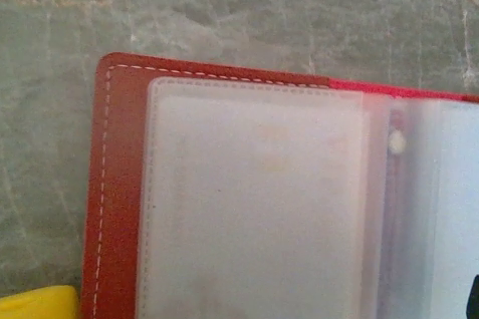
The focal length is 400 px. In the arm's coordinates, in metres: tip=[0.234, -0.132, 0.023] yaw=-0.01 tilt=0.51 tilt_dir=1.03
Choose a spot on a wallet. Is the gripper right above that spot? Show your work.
Wallet: pixel (294, 229)
Spot straight below the gripper: (264, 282)
Gap right in the image ≈ 0.009 m
Gap up in the image ≈ 0.013 m
Image right, in the arm's axes = (cos(yaw), sin(yaw)) = (cos(-0.01), sin(-0.01)) = (1.000, -0.010)
Image up, in the arm's axes = (-sin(yaw), cos(yaw)) = (0.010, 1.000)
Move = gap right * image right + gap up * image up = 0.009 * (1.000, -0.010) + 0.013 * (0.010, 1.000) = (0.009, 0.013) m
Target = tip + move = (0.234, -0.132) + (0.009, 0.013) = (0.243, -0.119) m
Distance to move = sqrt(0.009^2 + 0.013^2) = 0.016 m
Lined up (within 0.02 m)? 0.016 < 0.02, so yes
